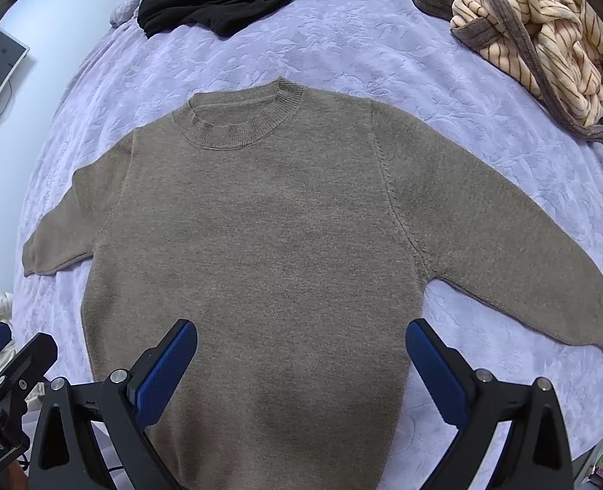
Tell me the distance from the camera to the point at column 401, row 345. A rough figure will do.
0.19 m or so.
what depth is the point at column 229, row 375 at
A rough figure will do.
The depth is 0.21 m.
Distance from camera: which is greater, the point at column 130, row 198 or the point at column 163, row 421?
the point at column 130, row 198
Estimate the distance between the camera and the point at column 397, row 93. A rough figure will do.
Depth: 0.23 m.
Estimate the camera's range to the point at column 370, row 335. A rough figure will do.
0.20 m, roughly.
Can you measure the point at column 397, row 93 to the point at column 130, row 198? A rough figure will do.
I get 0.35 m.
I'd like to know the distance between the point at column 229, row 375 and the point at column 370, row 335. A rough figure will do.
Around 0.14 m.
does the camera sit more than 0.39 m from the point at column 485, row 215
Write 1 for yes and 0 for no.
0
